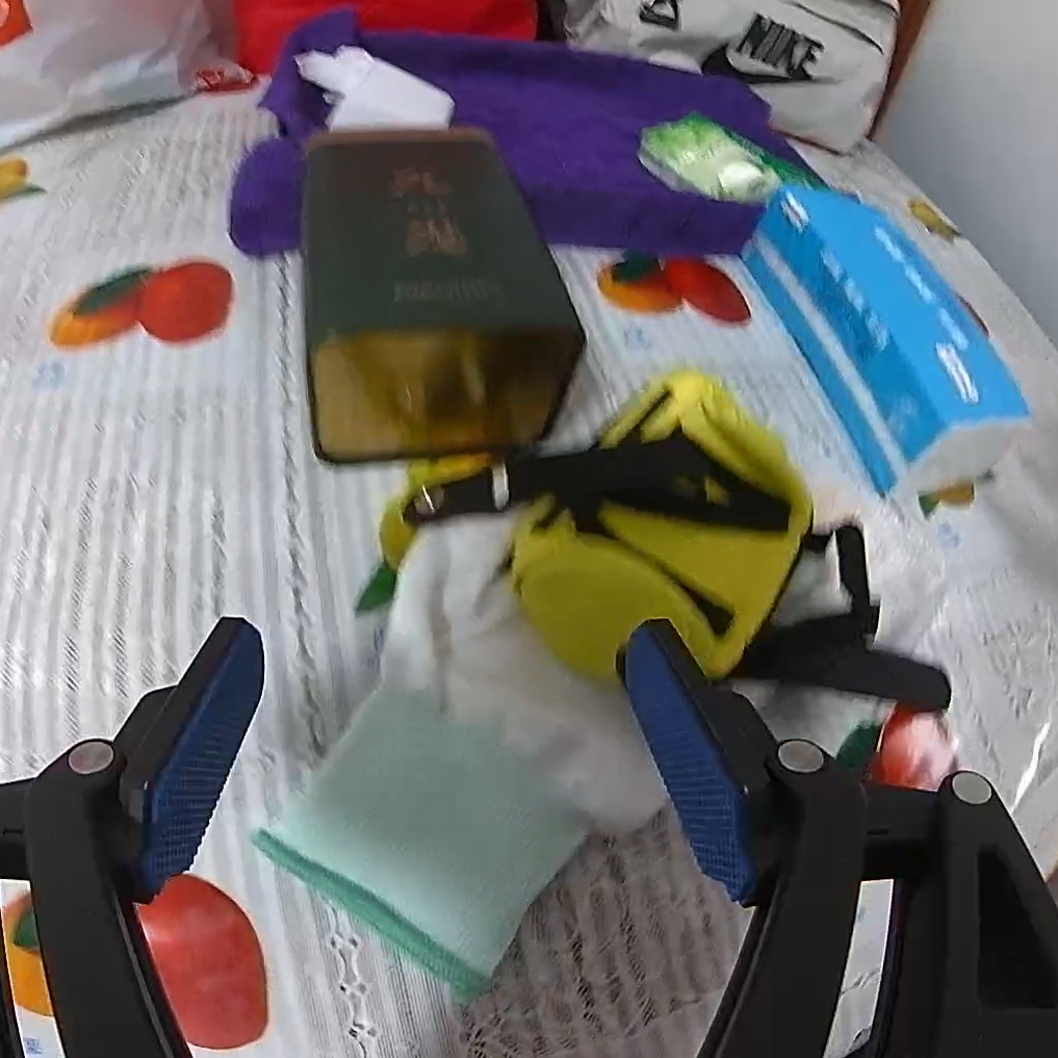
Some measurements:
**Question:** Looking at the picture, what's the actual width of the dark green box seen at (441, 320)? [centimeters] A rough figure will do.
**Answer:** roughly 8 cm

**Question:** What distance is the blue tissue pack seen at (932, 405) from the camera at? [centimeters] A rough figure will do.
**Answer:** roughly 20 cm

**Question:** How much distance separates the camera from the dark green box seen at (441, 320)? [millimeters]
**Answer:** roughly 170 mm

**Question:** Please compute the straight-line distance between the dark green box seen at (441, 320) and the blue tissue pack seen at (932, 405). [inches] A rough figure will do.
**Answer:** roughly 8 in

